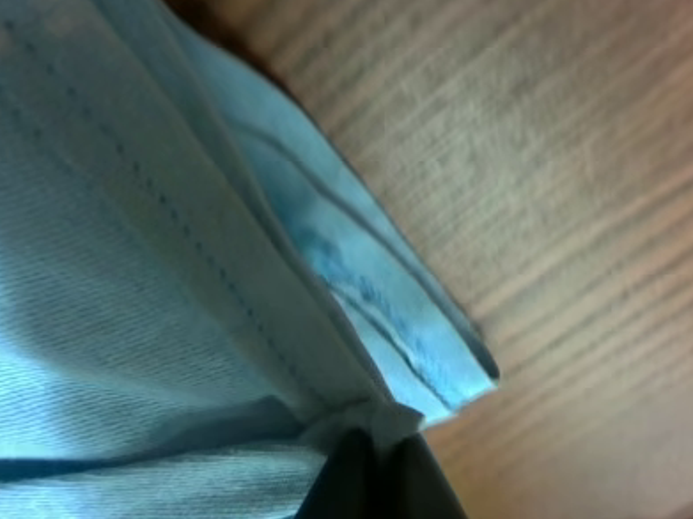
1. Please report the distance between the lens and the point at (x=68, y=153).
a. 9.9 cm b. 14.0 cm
a
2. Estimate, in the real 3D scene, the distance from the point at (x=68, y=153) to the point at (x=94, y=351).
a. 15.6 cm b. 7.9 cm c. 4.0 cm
c
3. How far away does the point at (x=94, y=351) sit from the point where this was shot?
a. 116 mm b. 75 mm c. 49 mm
a
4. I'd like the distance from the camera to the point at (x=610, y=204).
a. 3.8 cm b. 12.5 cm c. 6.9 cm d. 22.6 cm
b
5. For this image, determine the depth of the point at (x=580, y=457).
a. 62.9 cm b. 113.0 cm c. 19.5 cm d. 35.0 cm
c
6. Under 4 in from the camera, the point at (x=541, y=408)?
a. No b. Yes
a
